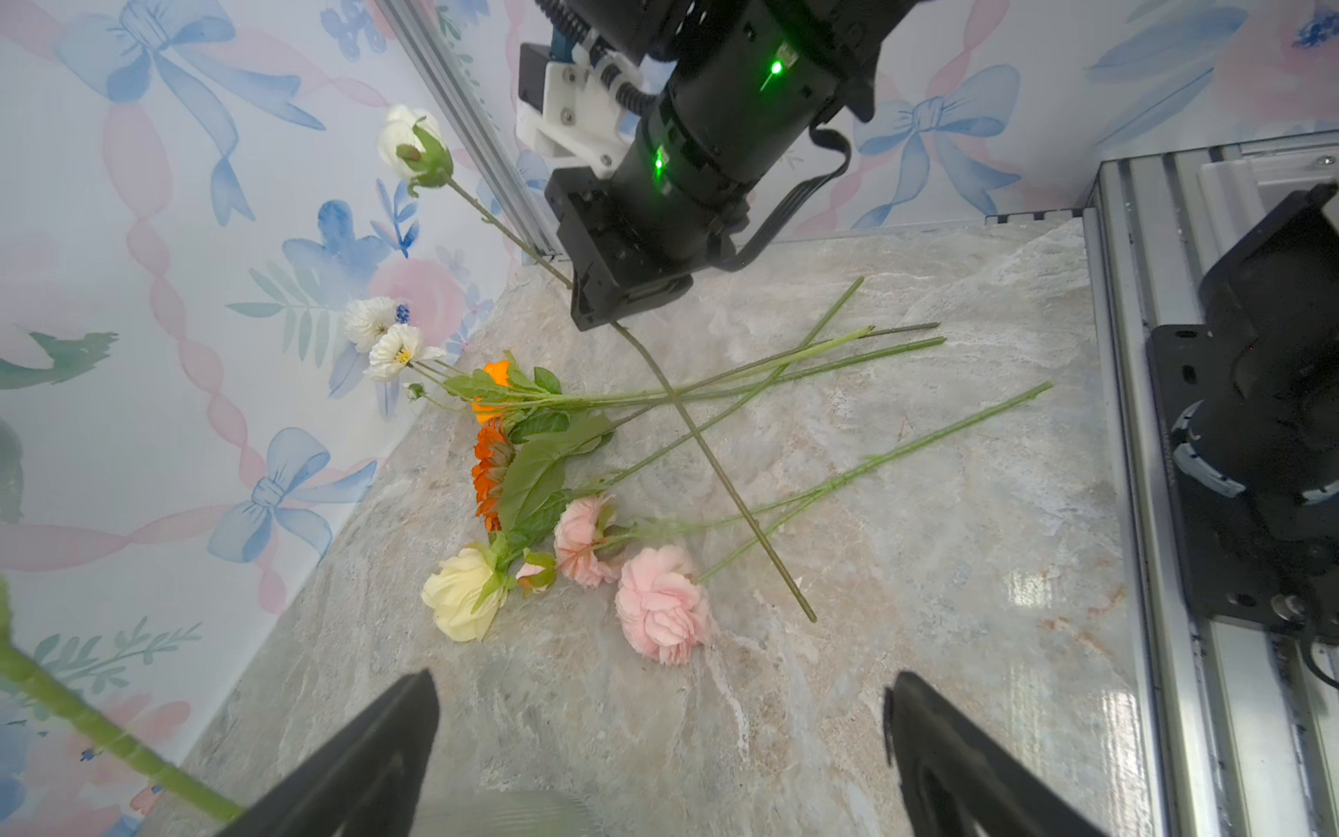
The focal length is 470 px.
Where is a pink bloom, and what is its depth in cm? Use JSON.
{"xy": [662, 608], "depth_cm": 31.3}
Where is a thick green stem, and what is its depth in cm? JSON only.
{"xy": [178, 780], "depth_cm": 14.0}
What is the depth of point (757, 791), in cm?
28.4
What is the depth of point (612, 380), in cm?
53.3
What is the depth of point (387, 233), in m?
0.606
